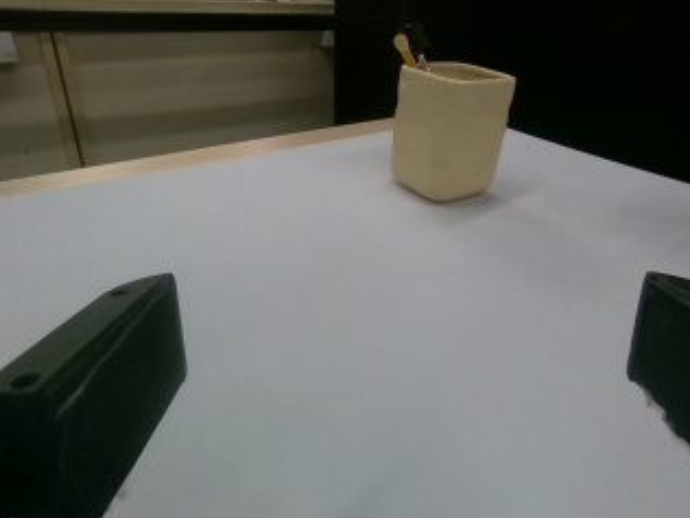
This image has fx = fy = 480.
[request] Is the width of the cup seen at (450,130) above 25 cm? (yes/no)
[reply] No.
